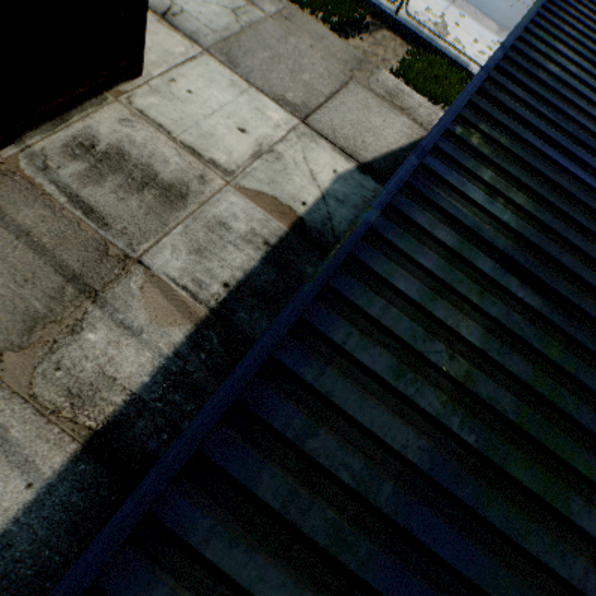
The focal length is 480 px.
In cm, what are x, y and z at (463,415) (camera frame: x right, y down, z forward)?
(88, 63, 260)

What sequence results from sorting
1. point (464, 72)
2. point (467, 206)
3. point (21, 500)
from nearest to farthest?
point (467, 206)
point (21, 500)
point (464, 72)

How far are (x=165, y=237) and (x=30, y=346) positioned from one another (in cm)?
205

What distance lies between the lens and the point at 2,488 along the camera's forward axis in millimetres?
4099

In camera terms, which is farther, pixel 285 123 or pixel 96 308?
pixel 285 123

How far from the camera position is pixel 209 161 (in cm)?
696

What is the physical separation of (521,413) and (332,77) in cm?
797

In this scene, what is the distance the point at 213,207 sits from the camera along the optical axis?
21.5 feet

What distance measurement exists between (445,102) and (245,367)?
9.67 meters

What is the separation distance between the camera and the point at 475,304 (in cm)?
307

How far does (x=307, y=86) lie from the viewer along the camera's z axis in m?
8.70

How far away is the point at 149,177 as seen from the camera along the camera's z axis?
21.1 feet

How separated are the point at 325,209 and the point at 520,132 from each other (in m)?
3.30

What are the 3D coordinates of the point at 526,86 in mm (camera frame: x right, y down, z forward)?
(2233, -2075, 4888)

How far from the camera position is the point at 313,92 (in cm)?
867

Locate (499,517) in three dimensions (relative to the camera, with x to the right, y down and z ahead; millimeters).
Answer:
(982, 1078, 2361)

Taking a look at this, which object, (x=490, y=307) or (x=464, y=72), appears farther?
(x=464, y=72)

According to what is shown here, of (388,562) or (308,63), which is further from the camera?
(308,63)

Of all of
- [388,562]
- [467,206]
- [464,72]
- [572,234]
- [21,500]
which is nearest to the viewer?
[388,562]

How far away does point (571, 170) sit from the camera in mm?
4324

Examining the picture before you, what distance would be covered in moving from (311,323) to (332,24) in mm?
9748

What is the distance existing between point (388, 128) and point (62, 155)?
218 inches

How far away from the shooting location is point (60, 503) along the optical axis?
4193 mm
